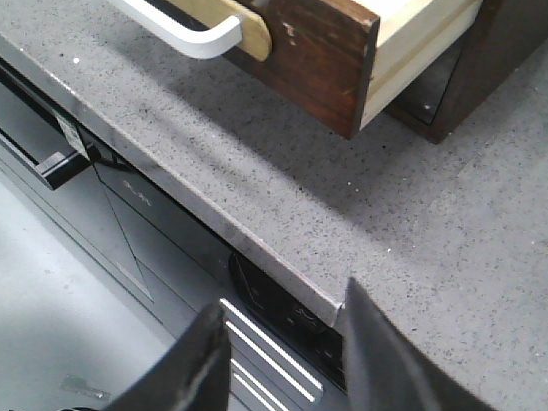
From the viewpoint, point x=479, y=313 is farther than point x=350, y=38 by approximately 10.4 centimetres.
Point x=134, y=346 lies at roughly 118.5 centimetres from the camera.
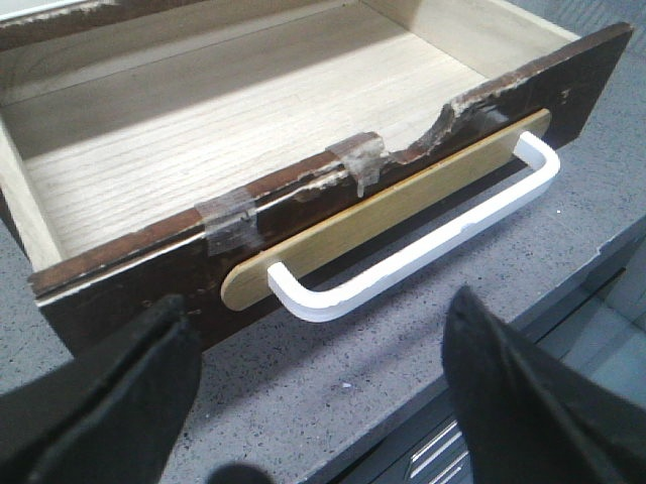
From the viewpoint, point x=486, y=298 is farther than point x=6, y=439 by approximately 30.7 centimetres.
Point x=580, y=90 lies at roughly 27.8 centimetres from the camera.
